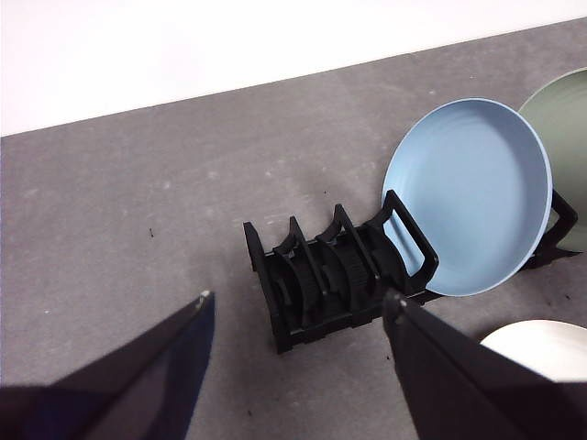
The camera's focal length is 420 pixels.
Depth reading at pixel (545, 214)?
a. 26.3 in
b. 14.1 in
c. 91.6 in
d. 49.1 in
b
Depth reading at pixel (314, 302)?
a. 124.9 in
b. 65.0 in
c. 33.8 in
d. 17.6 in
d
Depth reading at pixel (116, 60)?
a. 17.7 in
b. 25.8 in
c. 37.7 in
d. 12.1 in
b
Depth reading at pixel (165, 263)?
a. 20.2 in
b. 9.3 in
c. 94.6 in
d. 43.7 in
a
Depth reading at pixel (414, 246)?
a. 41.4 in
b. 9.0 in
c. 19.3 in
c
Depth reading at pixel (178, 174)?
a. 24.2 in
b. 12.0 in
c. 49.0 in
a
Give me the depth of pixel (281, 116).
a. 49.2 in
b. 157.3 in
c. 87.9 in
d. 27.5 in
d
